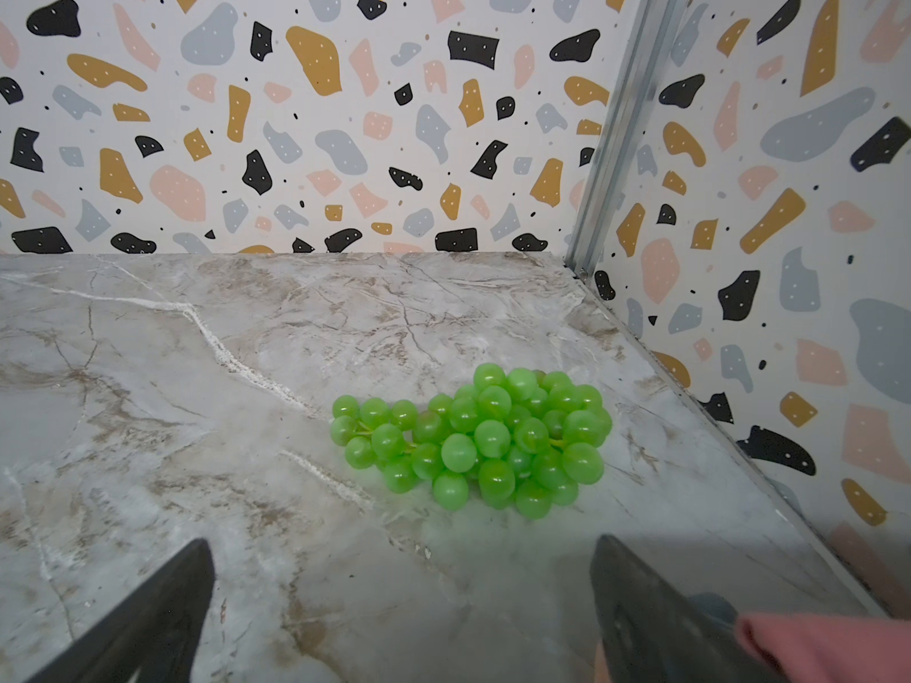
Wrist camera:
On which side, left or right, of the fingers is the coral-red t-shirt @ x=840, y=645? Pretty sure it's right.
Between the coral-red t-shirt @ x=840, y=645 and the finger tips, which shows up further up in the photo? In the photo, the finger tips appear further up.
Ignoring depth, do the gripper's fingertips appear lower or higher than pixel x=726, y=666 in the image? In the image, the gripper's fingertips appear higher than pixel x=726, y=666.
